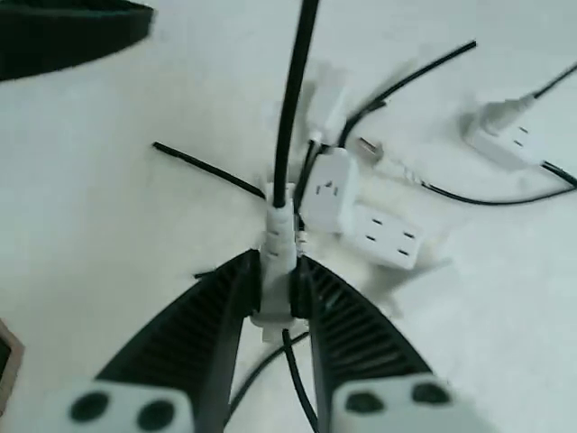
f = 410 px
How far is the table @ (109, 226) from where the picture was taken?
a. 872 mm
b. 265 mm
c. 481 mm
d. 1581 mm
b
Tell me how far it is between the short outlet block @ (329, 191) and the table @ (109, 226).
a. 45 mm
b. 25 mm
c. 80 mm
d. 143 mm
d
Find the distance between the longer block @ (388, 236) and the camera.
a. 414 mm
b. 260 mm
b
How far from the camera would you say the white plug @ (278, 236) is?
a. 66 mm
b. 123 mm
b
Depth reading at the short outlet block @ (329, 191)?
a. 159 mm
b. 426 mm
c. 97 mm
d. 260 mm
d
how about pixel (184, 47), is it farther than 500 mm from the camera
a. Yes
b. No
b
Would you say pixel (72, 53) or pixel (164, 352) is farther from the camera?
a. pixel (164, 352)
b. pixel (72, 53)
b
